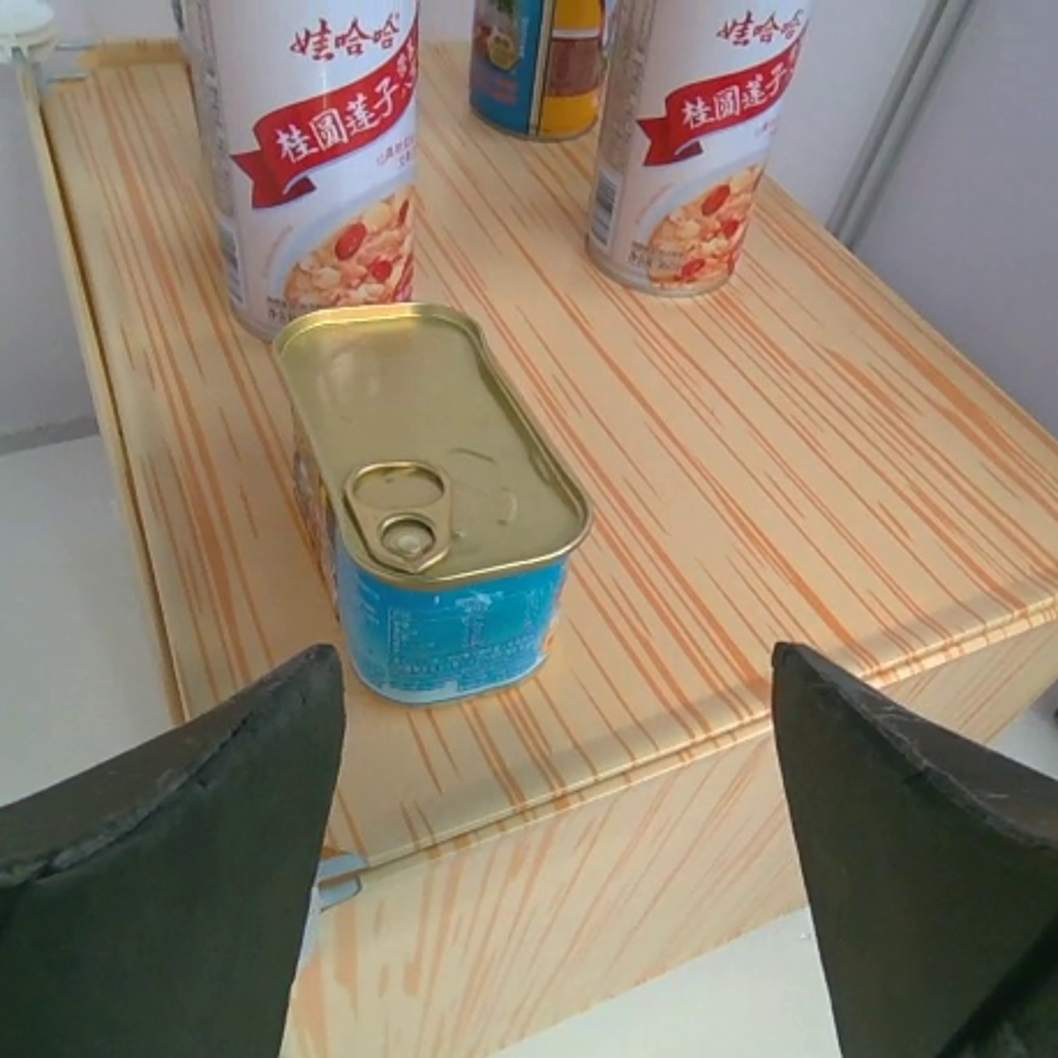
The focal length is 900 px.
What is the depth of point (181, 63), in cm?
41.8
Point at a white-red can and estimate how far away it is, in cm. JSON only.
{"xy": [703, 68], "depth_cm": 29.3}
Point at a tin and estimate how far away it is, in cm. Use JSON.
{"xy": [446, 513], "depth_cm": 19.4}
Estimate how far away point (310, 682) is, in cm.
13.1
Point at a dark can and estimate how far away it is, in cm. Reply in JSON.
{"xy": [539, 51], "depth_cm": 39.5}
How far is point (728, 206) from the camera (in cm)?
33.5
